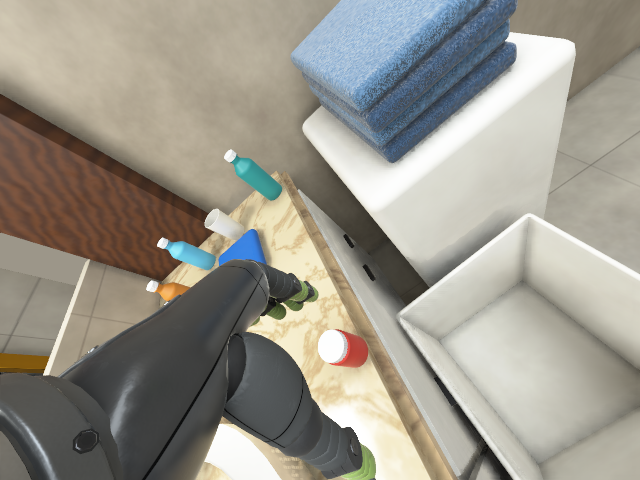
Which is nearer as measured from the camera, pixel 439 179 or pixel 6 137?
pixel 439 179

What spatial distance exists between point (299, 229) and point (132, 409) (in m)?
0.651

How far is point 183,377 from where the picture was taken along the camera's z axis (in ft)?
0.220

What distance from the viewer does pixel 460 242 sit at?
78.1 cm

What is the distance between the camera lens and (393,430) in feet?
1.254

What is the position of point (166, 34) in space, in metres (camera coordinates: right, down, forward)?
(-0.388, -0.519, 0.628)

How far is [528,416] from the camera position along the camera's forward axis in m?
0.908

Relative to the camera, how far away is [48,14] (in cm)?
54.3

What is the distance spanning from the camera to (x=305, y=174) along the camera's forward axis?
104.5 cm

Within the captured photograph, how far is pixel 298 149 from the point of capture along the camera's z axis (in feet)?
3.149

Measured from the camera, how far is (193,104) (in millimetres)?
745

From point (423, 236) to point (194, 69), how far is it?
0.785m

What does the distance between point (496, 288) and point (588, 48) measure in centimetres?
119.4

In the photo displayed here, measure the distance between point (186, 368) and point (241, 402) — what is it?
27 millimetres

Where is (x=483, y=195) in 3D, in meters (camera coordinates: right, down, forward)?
(0.427, -0.116, 0.649)

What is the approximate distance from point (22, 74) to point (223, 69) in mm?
455

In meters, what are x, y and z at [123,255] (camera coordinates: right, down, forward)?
(-0.716, 0.056, 0.906)

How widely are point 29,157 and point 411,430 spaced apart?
41.04 inches

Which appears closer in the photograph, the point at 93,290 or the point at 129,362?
the point at 129,362

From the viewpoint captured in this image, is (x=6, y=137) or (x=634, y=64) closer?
(x=6, y=137)

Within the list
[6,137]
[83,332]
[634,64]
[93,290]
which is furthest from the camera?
[634,64]

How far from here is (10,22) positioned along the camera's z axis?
0.533 m

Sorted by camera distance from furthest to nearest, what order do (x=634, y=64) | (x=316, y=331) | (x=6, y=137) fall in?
(x=634, y=64), (x=6, y=137), (x=316, y=331)
